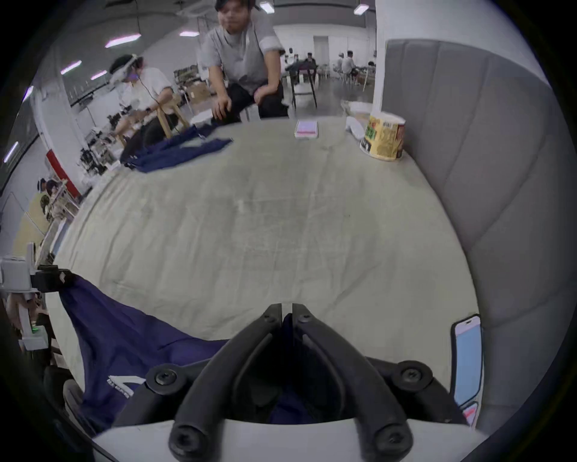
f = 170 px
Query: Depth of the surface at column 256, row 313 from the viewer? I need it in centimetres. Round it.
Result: 21 centimetres
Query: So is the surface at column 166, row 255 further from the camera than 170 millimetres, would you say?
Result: Yes
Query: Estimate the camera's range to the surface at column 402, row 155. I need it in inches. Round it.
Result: 16 inches
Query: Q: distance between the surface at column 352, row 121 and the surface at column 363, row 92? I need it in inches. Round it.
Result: 193 inches
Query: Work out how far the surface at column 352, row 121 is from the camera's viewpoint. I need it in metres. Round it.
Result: 0.48 metres
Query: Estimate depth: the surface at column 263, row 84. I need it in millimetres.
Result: 810 millimetres
